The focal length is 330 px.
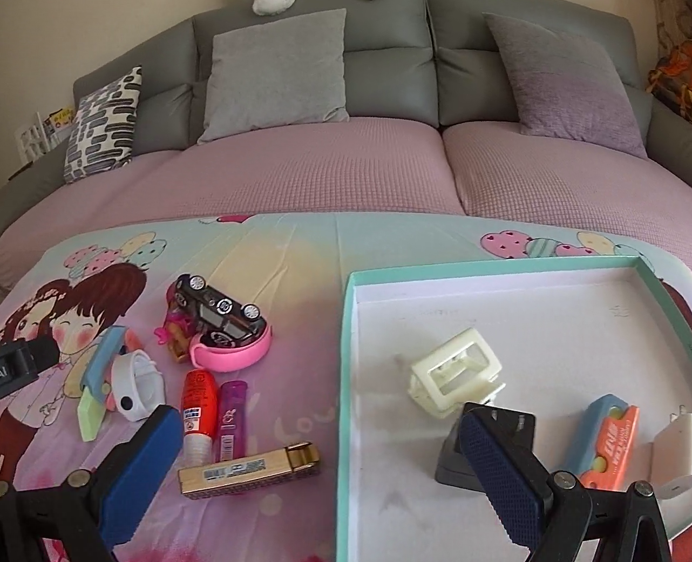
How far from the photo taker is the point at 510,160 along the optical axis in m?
0.498

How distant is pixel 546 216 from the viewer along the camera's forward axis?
39.8cm

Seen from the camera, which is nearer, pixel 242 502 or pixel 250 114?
pixel 242 502

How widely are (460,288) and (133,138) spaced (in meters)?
1.170

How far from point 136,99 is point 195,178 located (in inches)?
27.00

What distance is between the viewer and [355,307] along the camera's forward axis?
25.5 cm

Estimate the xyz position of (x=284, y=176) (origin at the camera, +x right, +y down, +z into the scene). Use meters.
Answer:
(-0.095, -0.167, 0.503)

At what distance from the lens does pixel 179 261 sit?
1.129 feet

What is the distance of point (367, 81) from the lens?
30.60 inches

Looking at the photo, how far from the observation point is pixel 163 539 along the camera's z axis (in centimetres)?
13.1

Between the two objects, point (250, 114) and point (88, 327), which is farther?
point (250, 114)

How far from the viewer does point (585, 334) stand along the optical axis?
210mm

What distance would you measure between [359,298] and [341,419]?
11.5cm

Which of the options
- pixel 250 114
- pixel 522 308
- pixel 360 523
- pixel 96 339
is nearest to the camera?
pixel 360 523

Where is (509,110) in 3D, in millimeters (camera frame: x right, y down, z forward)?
(432, -452, 712)

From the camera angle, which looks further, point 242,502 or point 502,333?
point 502,333

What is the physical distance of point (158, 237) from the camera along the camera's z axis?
0.402 metres

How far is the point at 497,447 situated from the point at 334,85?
84.6cm

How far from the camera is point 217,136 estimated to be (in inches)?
30.14

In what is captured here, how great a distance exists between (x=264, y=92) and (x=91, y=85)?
3.320 ft

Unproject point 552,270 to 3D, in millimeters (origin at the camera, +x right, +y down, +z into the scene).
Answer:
(176, -13, 243)

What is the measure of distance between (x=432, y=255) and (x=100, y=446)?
1.088 ft

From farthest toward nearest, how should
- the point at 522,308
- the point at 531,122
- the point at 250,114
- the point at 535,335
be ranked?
1. the point at 250,114
2. the point at 531,122
3. the point at 522,308
4. the point at 535,335
